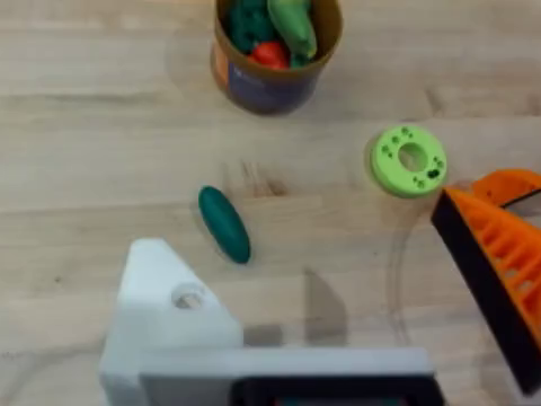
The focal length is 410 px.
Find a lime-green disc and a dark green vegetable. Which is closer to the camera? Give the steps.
Lime-green disc: at (409, 160), depth: about 52.7 cm
Dark green vegetable: at (224, 226), depth: about 42.3 cm
Compare the depths: 42.3 < 52.7
Closer to the camera: dark green vegetable
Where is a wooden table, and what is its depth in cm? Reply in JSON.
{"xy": [17, 169], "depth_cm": 46.4}
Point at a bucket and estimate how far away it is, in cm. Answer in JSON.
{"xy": [275, 51], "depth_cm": 44.3}
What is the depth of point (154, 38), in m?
0.568
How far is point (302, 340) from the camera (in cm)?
42.4
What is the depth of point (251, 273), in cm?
44.8
